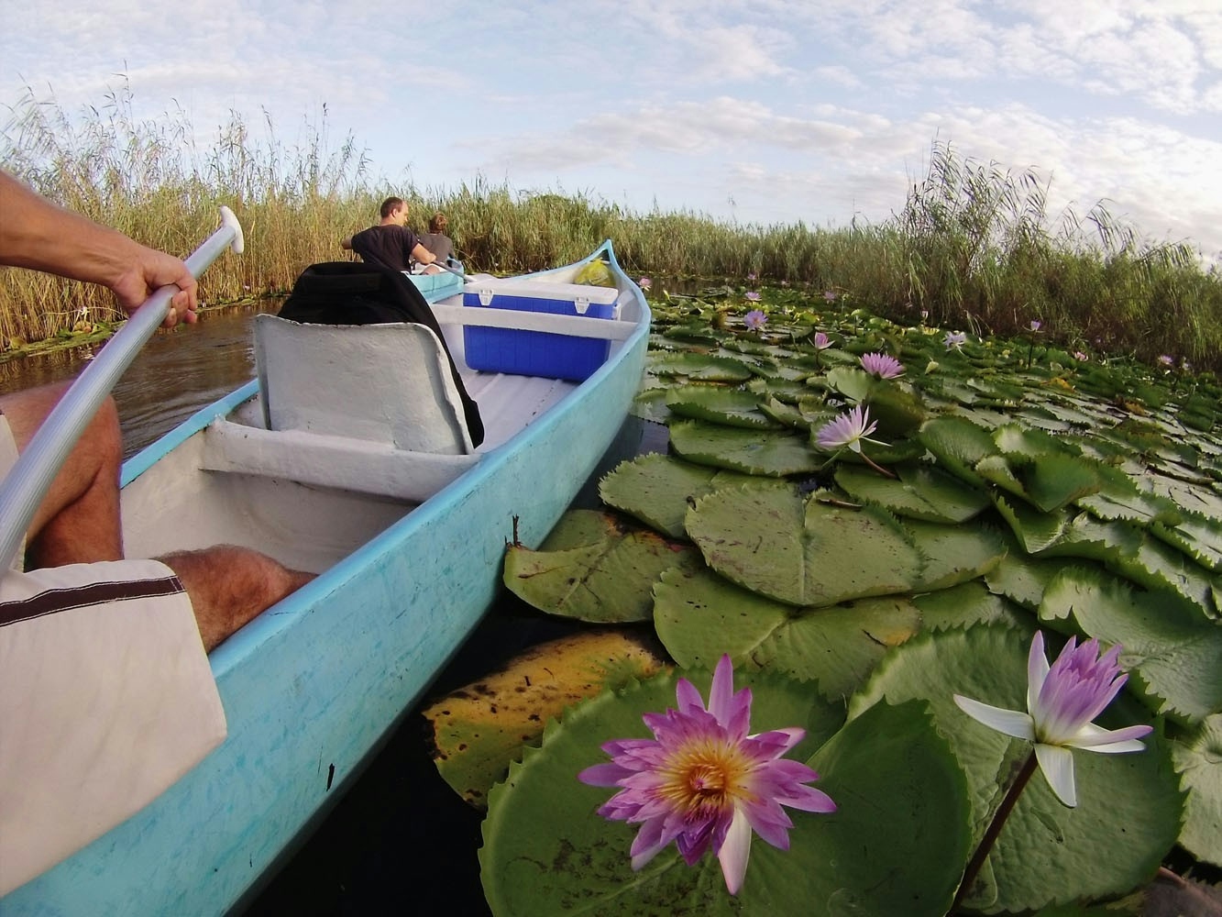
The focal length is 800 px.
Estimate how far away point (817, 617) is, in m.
1.384
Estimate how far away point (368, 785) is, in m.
1.195
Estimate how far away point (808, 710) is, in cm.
109.4
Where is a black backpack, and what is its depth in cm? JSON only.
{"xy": [369, 308], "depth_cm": 150.7}
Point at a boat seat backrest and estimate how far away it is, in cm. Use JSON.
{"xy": [359, 383], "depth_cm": 153.4}
